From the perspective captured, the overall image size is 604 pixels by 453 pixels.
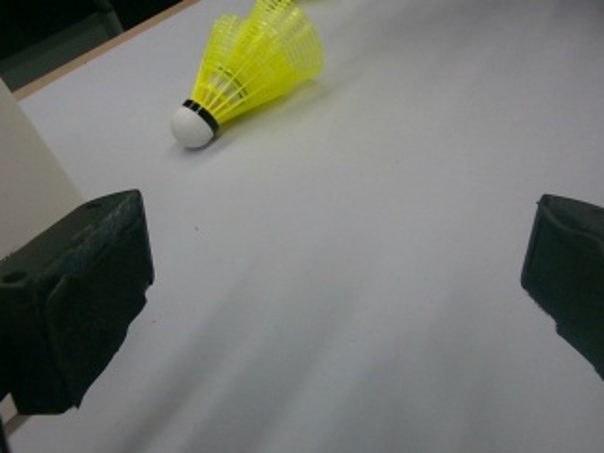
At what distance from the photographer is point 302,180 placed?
0.737ft

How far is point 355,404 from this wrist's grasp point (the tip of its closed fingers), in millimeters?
62

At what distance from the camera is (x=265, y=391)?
0.14 meters

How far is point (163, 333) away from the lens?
0.557 feet

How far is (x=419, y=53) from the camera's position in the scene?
305mm

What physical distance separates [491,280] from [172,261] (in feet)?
0.47

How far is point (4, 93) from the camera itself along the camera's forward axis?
137 mm

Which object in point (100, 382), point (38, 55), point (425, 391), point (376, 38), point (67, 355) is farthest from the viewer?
point (38, 55)

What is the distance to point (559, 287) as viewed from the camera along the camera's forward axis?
3.12 inches

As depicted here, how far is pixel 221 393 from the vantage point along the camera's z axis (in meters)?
0.15

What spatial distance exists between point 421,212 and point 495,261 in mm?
41

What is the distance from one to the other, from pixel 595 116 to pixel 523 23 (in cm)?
13.3

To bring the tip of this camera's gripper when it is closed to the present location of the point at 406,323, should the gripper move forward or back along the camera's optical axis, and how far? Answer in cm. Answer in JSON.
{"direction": "forward", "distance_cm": 4.1}

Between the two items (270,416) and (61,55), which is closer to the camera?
(270,416)

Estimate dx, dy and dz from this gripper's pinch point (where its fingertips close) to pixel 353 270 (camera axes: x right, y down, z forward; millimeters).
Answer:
(11, 17, 63)

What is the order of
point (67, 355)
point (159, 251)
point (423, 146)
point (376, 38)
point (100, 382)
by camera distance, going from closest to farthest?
point (67, 355)
point (100, 382)
point (159, 251)
point (423, 146)
point (376, 38)

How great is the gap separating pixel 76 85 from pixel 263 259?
0.32 m

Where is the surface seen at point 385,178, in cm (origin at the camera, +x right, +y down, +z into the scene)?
(4.4, -2.5, 21.3)

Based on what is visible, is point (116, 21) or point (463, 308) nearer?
point (463, 308)

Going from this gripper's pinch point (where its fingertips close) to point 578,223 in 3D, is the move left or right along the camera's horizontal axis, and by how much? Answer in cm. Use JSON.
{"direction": "right", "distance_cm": 4.0}

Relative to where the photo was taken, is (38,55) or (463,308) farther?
(38,55)

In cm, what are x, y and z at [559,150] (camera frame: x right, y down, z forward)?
(13.0, -3.9, 20.4)

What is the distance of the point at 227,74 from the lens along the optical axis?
0.26 metres

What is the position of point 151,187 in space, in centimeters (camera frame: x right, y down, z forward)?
(-9.0, -2.3, 24.6)

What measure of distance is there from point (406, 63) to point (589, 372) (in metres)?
0.24

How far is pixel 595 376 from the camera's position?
0.13 metres

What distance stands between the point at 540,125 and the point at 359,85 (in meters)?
0.12
